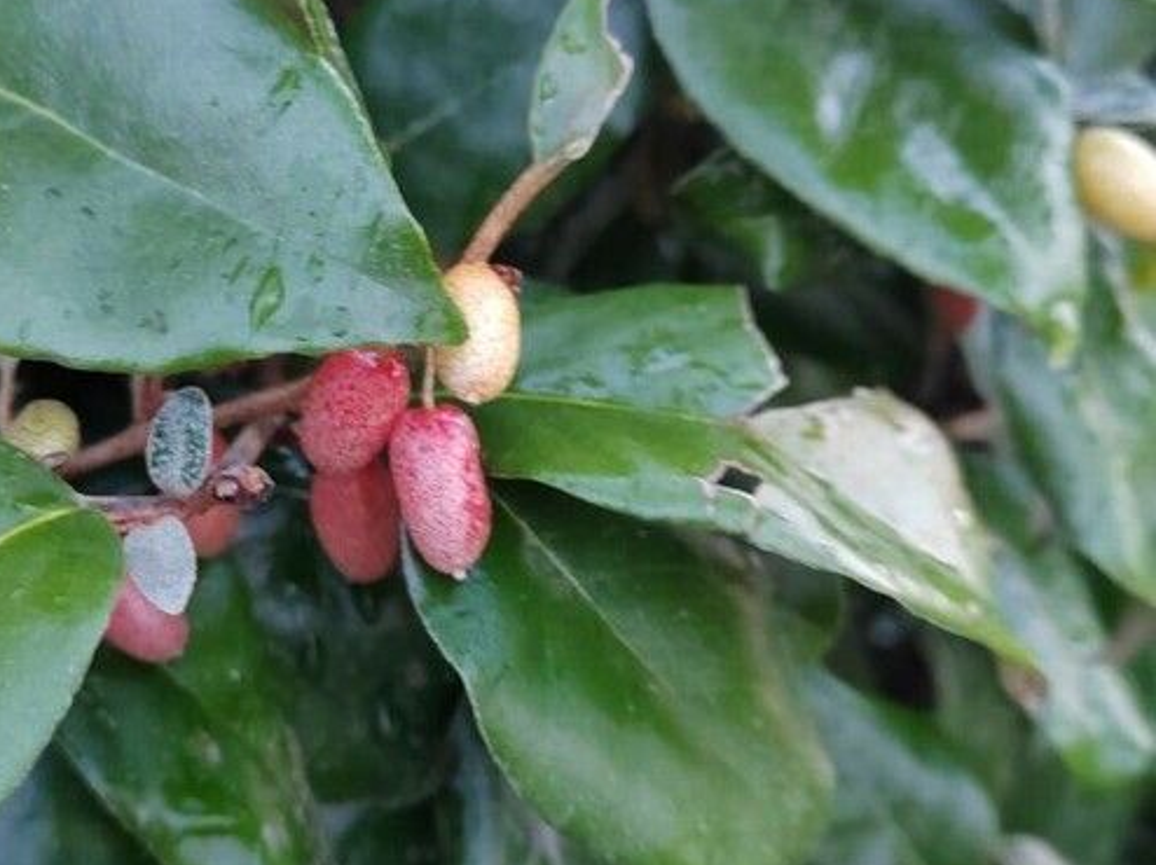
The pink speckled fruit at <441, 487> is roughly 0.8 cm across.
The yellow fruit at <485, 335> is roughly 0.8 cm across.
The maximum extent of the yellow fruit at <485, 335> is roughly 1.3 cm.
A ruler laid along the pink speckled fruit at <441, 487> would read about 1.6 cm.
